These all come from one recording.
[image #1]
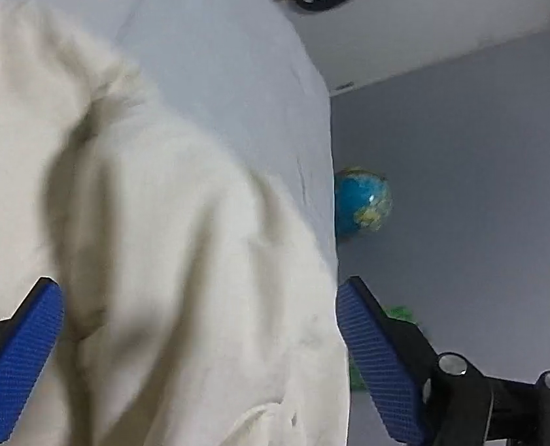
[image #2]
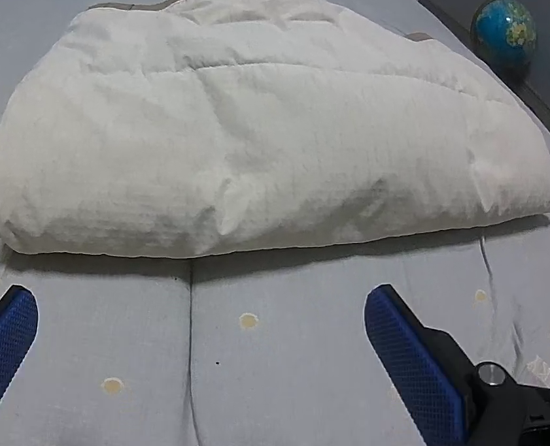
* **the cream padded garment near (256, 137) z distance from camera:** 0.27m
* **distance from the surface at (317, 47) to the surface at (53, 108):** 0.22m
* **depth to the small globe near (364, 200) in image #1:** 1.58m
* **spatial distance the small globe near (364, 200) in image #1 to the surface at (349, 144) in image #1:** 0.72m
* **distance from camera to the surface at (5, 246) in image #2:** 0.26m
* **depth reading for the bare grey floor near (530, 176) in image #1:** 1.60m
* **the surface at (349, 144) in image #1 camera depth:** 2.21m
